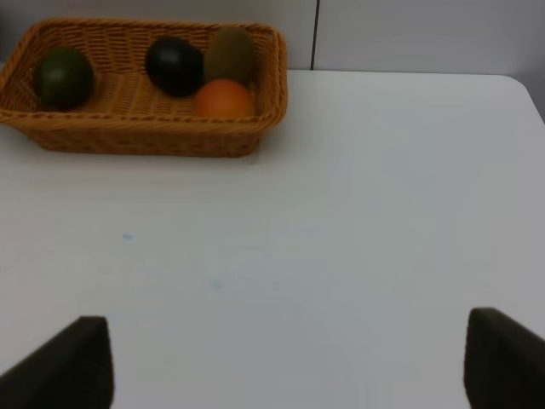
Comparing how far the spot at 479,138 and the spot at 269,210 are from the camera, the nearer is the spot at 269,210.
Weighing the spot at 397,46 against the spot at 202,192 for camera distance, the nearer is the spot at 202,192.
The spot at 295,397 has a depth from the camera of 38 cm.
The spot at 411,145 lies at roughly 60 cm from the camera.
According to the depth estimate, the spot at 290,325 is 43 cm from the camera.
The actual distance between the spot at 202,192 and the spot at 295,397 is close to 23 cm.
